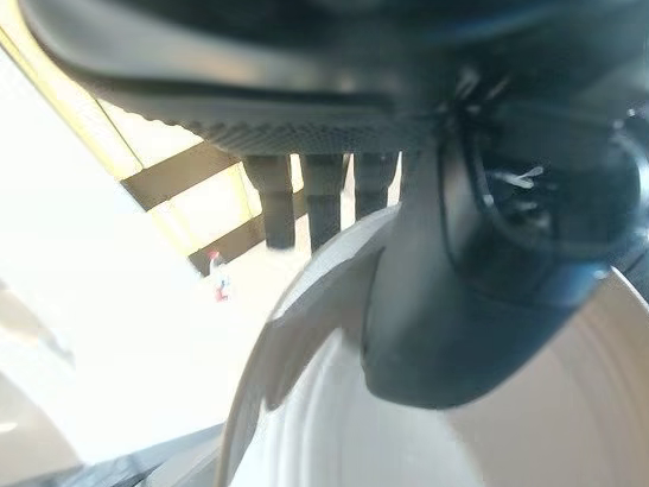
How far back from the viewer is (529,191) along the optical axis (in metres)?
0.049

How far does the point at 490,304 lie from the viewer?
5.7 centimetres

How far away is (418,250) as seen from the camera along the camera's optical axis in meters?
0.061

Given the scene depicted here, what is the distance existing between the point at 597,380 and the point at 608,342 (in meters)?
0.016

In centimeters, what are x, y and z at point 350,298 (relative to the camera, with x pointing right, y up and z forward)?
(0.8, -1.6, 10.2)

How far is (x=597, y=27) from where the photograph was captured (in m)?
0.043

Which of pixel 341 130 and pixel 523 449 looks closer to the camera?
pixel 341 130

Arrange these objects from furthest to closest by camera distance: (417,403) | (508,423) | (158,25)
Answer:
(508,423) > (417,403) > (158,25)

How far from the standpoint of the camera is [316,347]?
10.1 centimetres

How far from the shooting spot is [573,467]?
0.121 m

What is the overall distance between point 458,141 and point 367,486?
9.6 cm

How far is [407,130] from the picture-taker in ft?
0.190

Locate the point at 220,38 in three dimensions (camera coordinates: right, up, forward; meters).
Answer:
(-0.013, 0.026, 0.048)

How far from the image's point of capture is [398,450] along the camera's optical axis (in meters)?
0.106

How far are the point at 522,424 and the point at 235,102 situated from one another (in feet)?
0.447

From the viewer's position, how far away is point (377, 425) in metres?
0.106

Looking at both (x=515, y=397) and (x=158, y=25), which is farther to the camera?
(x=515, y=397)

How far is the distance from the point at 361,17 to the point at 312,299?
67 millimetres

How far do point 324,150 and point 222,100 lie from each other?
0.071 ft

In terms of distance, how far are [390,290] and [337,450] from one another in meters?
0.056

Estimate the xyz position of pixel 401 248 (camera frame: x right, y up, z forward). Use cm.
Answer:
(1.5, -0.1, 6.7)

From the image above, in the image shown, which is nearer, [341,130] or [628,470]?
[341,130]

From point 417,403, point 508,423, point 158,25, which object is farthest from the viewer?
point 508,423
